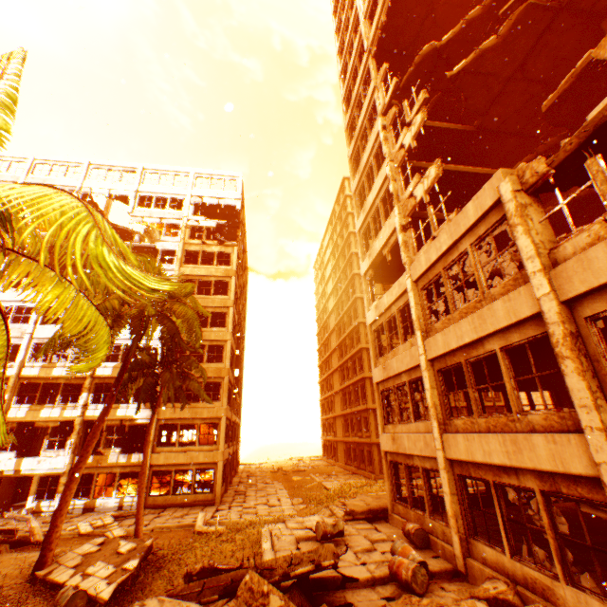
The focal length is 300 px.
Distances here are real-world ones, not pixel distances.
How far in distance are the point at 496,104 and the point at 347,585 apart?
20181mm

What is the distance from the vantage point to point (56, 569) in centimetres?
1009

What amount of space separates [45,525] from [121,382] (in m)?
11.3

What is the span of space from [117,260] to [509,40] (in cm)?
1714

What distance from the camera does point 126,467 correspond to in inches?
826

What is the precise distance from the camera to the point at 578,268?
218 inches

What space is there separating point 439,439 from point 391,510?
18.8 ft

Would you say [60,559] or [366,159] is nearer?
[60,559]

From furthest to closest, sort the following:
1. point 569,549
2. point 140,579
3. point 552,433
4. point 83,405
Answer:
point 83,405 → point 140,579 → point 569,549 → point 552,433

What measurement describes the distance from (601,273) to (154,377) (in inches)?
602

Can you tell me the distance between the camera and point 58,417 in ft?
70.4

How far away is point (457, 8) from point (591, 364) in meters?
20.1

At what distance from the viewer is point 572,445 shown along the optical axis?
5.54 metres

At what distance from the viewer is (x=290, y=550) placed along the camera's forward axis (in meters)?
9.89

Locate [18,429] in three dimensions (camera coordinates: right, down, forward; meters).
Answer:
(-23.84, 10.51, 25.39)

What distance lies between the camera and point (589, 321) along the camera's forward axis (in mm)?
5484

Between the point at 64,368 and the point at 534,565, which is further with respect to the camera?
the point at 64,368

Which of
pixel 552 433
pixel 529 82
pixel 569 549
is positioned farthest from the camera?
pixel 529 82

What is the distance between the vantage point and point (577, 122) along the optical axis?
12.6 m

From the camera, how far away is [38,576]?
32.8ft

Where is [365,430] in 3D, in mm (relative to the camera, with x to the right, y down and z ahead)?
(6435, 13115, 31438)

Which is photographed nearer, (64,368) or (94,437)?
(94,437)

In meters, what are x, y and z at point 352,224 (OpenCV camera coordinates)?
(6.31, -10.23, 39.22)
